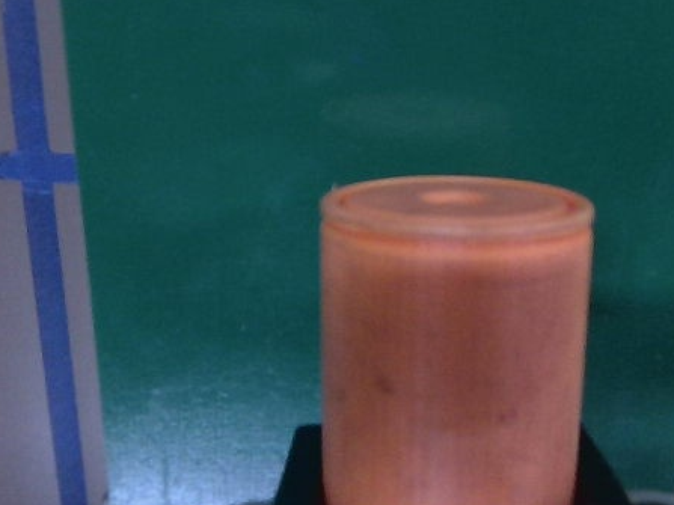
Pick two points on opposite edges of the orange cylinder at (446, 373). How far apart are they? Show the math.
Actual size: about 4.9 cm
Edges: (323, 373), (582, 373)
Apparent size = 582 - 323 = 259 px
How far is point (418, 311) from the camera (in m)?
0.115
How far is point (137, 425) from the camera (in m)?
0.175
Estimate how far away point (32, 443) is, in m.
0.259
